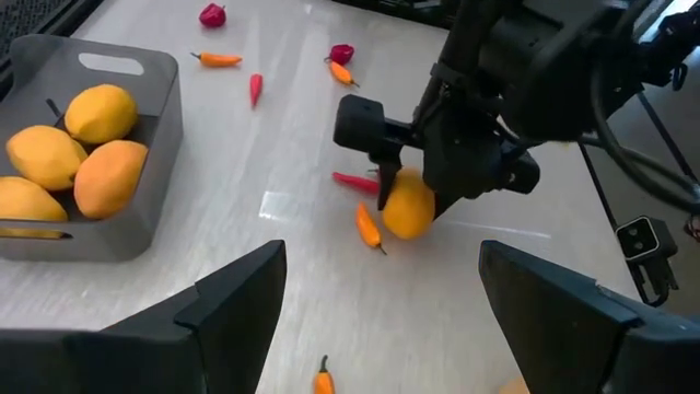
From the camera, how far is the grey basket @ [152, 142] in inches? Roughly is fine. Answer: 11 inches
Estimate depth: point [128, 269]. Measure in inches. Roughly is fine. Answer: 12 inches
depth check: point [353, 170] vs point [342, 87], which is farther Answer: point [342, 87]
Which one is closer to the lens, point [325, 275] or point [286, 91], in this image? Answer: point [325, 275]
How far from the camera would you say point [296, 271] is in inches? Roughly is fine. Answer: 13 inches
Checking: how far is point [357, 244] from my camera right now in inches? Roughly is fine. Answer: 14 inches
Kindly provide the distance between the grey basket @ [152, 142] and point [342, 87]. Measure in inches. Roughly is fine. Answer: 11 inches
